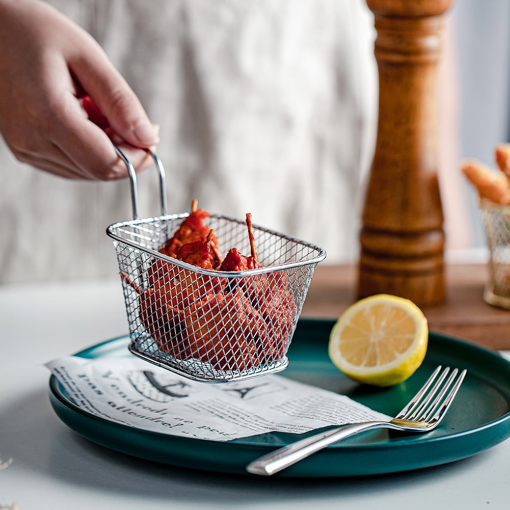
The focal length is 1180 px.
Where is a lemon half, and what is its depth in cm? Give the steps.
Pixel: (379, 340)
Endpoints: (330, 358), (426, 322)
Apparent size = √((426 − 330)² + (358 − 322)²) = 103 px
Real size ≈ 6.5 cm
Depth = focal length × real size / apparent size = 1180 × 6.5 / 103 = 74.5 cm
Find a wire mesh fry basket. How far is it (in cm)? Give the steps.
Pixel: (210, 298)
Endpoints: (118, 261), (294, 328)
Apparent size = √((294 − 118)² + (328 − 261)²) = 188 px
Real size ≈ 10.5 cm
Depth = focal length × real size / apparent size = 1180 × 10.5 / 188 = 65.9 cm
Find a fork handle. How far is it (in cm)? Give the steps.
Pixel: (309, 448)
Endpoints: (246, 470), (390, 422)
Apparent size = √((390 − 246)² + (470 − 422)²) = 152 px
Real size ≈ 7.4 cm
Depth = focal length × real size / apparent size = 1180 × 7.4 / 152 = 57.4 cm
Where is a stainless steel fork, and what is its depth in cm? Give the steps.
Pixel: (404, 422)
Endpoints: (249, 472), (465, 374)
Apparent size = √((465 − 249)² + (472 − 374)²) = 237 px
Real size ≈ 12.8 cm
Depth = focal length × real size / apparent size = 1180 × 12.8 / 237 = 63.7 cm
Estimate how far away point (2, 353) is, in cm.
83.6
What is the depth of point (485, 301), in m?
0.952
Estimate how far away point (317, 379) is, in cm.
75.7
